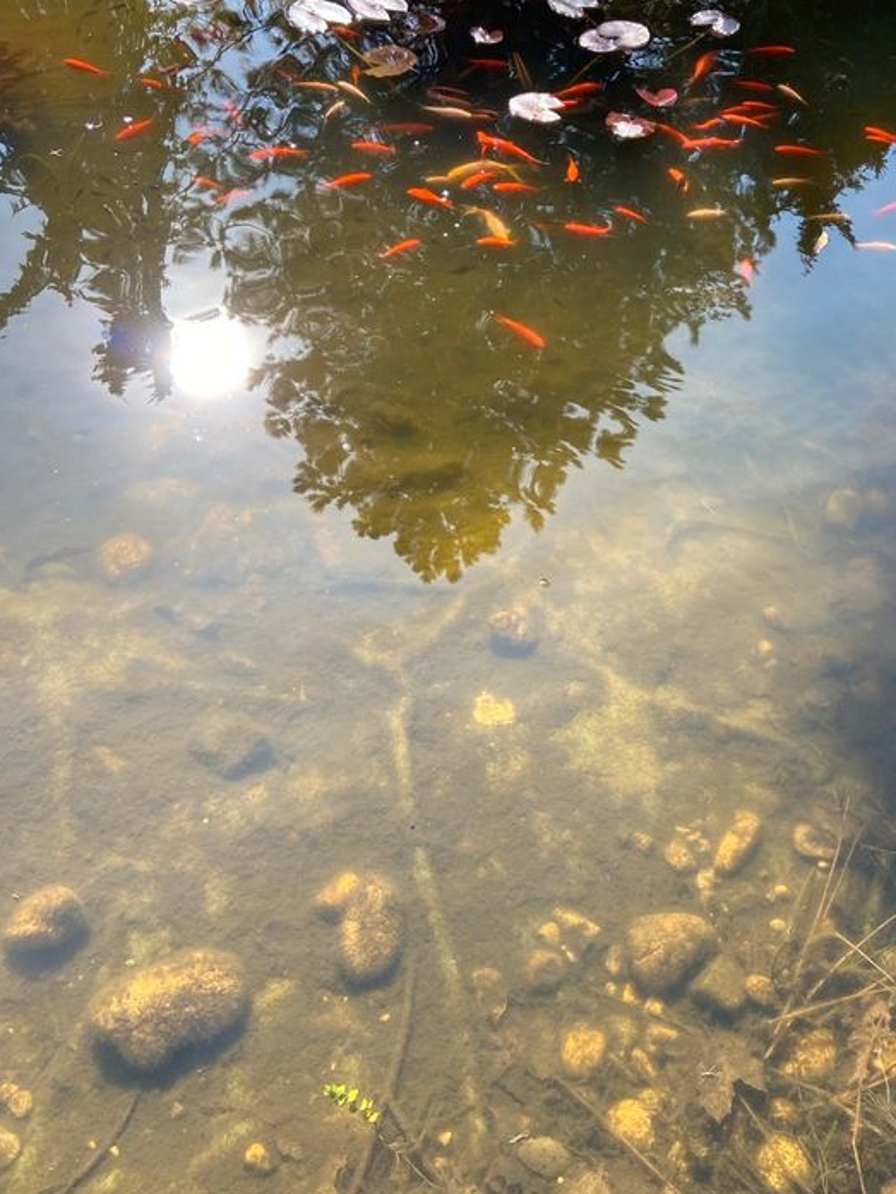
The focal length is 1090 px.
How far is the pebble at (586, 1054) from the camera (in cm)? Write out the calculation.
Edge pixels: (583, 1024), (583, 1078)
Real size ~ 11.6 cm
Size in the image = 1078 - 1024 = 54 px
Distance = focal length * real size / size in the image = 1090 * 11.6 / 54 = 234.1 cm
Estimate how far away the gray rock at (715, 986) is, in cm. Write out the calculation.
Edge pixels: (722, 954), (722, 1017)
Real size ~ 14.2 cm
Size in the image = 1017 - 954 = 63 px
Distance = focal length * real size / size in the image = 1090 * 14.2 / 63 = 245.7 cm
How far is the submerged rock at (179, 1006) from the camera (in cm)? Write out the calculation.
Edge pixels: (93, 1045), (245, 973)
Real size ~ 34.6 cm
Size in the image = sqrt((245 - 93)**2 + (1045 - 973)**2) = 168 px
Distance = focal length * real size / size in the image = 1090 * 34.6 / 168 = 224.5 cm
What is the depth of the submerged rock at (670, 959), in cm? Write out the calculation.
Edge pixels: (626, 947), (714, 947)
Real size ~ 20.0 cm
Size in the image = 714 - 626 = 88 px
Distance = focal length * real size / size in the image = 1090 * 20.0 / 88 = 247.7 cm
